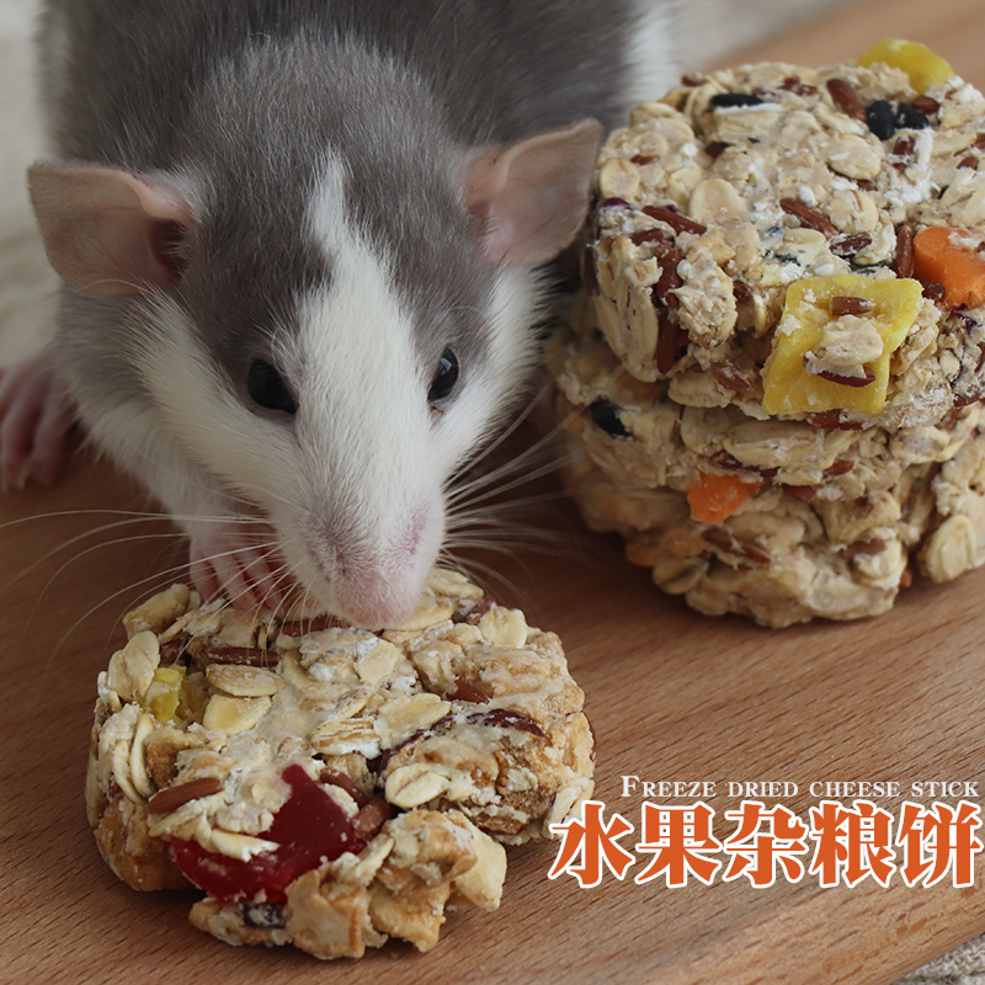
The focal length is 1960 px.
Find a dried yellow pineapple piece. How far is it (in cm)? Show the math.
Position in the image: (837, 344)
Endpoints: (767, 413), (903, 278)
Span in the image = √((903 − 767)² + (413 − 278)²) = 192 px
Physical span ≈ 1.9 cm
Distance = focal length × physical span / span in the image = 1960 × 1.9 / 192 = 19.4 cm
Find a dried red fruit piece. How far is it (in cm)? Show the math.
Position in the image: (292, 856)
Endpoints: (196, 883), (344, 814)
Span in the image = √((344 − 196)² + (883 − 814)²) = 163 px
Physical span ≈ 1.5 cm
Distance = focal length × physical span / span in the image = 1960 × 1.5 / 163 = 18.0 cm
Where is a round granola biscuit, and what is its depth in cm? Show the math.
Position in the image: (334, 765)
Endpoints: (86, 783), (592, 746)
Span in the image = √((592 − 86)² + (783 − 746)²) = 507 px
Physical span ≈ 5.0 cm
Distance = focal length × physical span / span in the image = 1960 × 5.0 / 507 = 19.3 cm
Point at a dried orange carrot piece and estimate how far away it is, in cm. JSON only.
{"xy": [718, 496], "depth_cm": 21.5}
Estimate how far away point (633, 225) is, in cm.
21.4
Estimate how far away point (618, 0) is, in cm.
25.9
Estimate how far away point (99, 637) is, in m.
0.23
